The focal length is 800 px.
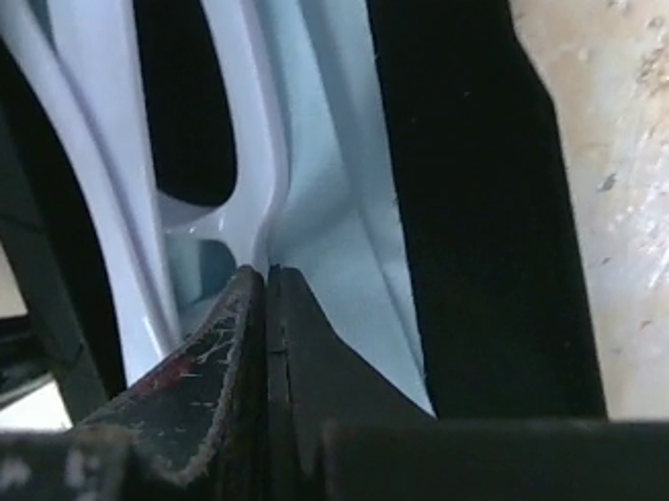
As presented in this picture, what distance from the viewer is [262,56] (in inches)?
5.21

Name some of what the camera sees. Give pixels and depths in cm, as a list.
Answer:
- light-blue cloth (344,84): 14.1 cm
- case (498,146): 14.2 cm
- sunglasses (99,23): 12.6 cm

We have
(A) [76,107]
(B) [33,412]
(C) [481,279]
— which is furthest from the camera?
(B) [33,412]

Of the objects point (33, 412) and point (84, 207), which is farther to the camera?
point (33, 412)

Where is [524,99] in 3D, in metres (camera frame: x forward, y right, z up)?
(0.139, 0.033, 0.026)

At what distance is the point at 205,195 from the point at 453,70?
4.9 centimetres

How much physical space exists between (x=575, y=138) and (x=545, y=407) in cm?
5.3

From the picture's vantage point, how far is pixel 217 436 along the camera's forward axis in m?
0.076

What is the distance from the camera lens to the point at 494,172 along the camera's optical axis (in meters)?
0.144

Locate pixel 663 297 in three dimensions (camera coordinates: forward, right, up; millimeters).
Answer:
(152, 61, -8)

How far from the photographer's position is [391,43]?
14.0 centimetres

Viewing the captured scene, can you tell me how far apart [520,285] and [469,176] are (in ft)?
0.074

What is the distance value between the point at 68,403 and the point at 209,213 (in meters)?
0.049

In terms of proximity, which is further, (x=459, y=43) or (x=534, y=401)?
(x=534, y=401)

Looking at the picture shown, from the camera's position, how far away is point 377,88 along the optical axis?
0.144 metres

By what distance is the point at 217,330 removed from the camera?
11.0cm

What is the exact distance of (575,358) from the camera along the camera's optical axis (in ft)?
0.511

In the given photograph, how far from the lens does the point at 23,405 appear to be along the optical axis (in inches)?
7.93
